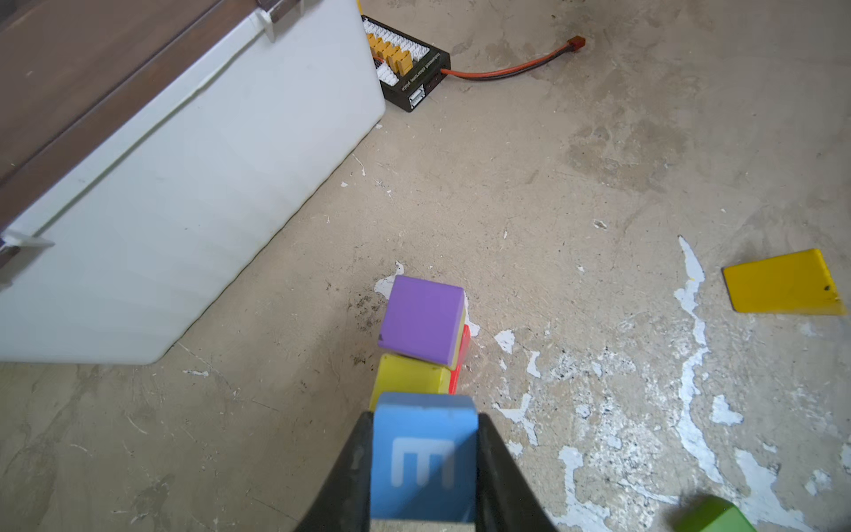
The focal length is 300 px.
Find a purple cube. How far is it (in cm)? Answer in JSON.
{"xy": [423, 326], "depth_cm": 11.9}
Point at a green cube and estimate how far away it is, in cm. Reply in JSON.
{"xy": [713, 514], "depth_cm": 15.4}
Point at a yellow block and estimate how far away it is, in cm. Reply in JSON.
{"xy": [769, 281], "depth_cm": 18.4}
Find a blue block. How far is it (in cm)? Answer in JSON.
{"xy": [423, 425], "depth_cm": 8.4}
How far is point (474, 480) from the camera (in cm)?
8.3
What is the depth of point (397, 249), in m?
0.254
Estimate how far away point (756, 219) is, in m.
0.212
